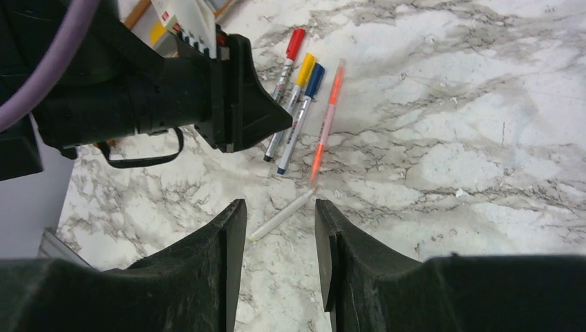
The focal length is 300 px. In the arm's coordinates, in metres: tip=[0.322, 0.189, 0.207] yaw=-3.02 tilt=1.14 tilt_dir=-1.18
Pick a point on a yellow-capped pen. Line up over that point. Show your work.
Yellow-capped pen: pixel (310, 59)
Spot straight below the gripper: (380, 214)
Offset right in the picture ≈ -0.069 m
Offset up in the picture ≈ 0.191 m
Picture right, in the arm's axes = (cos(yaw), sin(yaw)) = (cos(-3.02), sin(-3.02)) = (-0.993, -0.121)
Picture up, in the arm's axes = (-sin(yaw), cos(yaw)) = (0.121, -0.993)
Move = offset right × picture right + offset up × picture up = -0.069 × (-0.993, -0.121) + 0.191 × (0.121, -0.993) = (0.092, -0.181) m
Target = tip + move = (0.322, 0.189) + (0.092, -0.181) = (0.414, 0.008) m
Length of the move = √(0.092² + (-0.181)²) = 0.203 m
Lined up before the move (within 0.02 m)? 0.203 ≥ 0.02, so no
